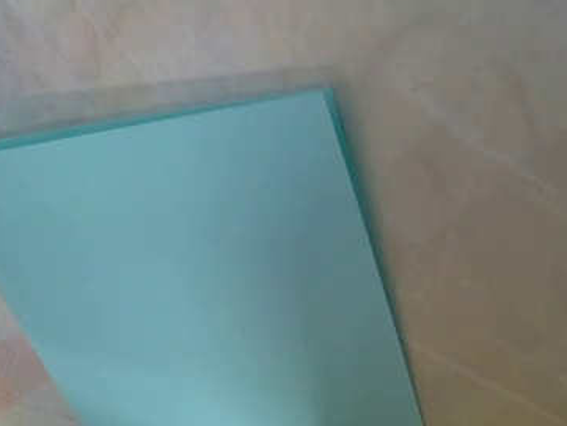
Is the spot at pixel column 186, row 343 more distant from the camera than 38 mm? True or false? Answer: true
Give me the depth of the spot at pixel column 33, row 246. Report lengths in millimetres. Answer: 111 mm
which one is more distant the spot at pixel column 18, row 209 or the spot at pixel column 451, row 297 Answer: the spot at pixel column 18, row 209
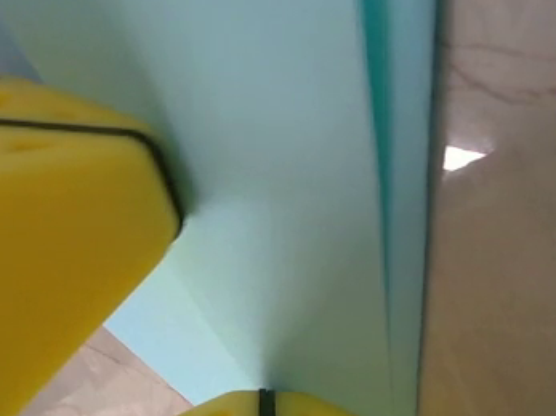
Is the spot at pixel column 279, row 207 more distant from the camera than 100 mm? True or false? Answer: false
Give me the depth of the spot at pixel column 326, row 202. Report lengths in millimetres. Answer: 63 mm
which one is more distant the spot at pixel column 237, row 354 or the spot at pixel column 375, row 365 Answer: the spot at pixel column 237, row 354
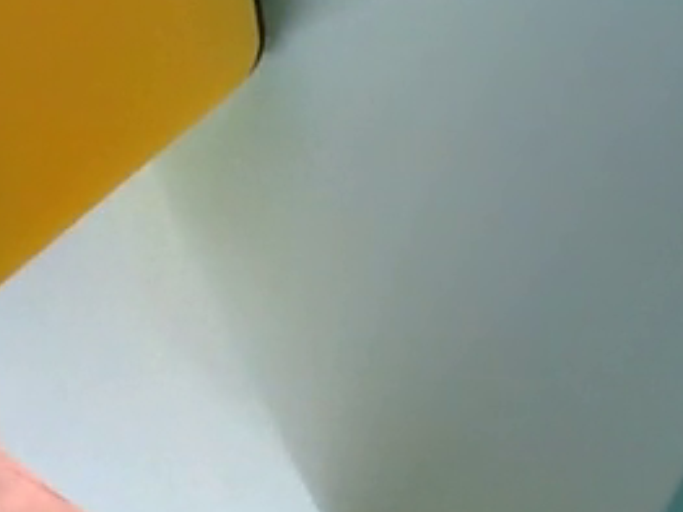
Is the spot at pixel column 655, row 422 more distant from the camera than 100 mm? True or false? Answer: false
Give me the depth of the spot at pixel column 53, row 430. Report lengths in millimetres. Answer: 137 mm
which one is more distant the spot at pixel column 37, row 422 or the spot at pixel column 159, row 339 Answer: the spot at pixel column 37, row 422
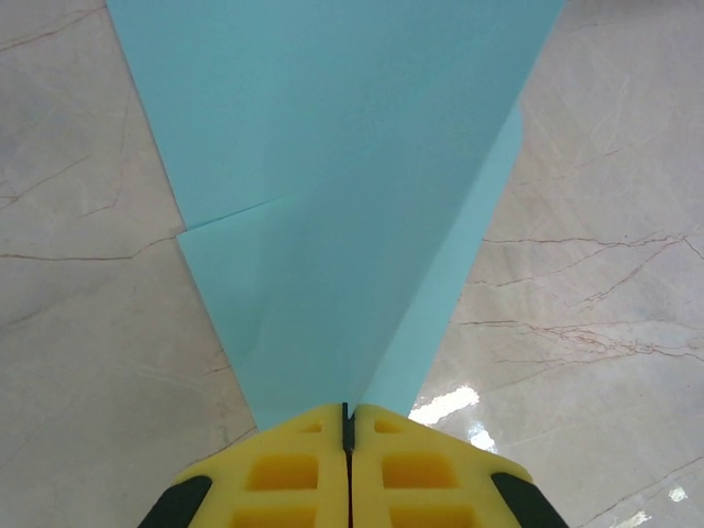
Is the spot at pixel column 386, row 46 more distant from the camera than 59 mm? True or false? Answer: true
Give me the depth of the spot at pixel column 90, row 184. Report lengths in millimetres. Answer: 94 mm
which one is more distant the spot at pixel column 25, row 21 or the spot at pixel column 604, row 297 Answer: the spot at pixel column 604, row 297
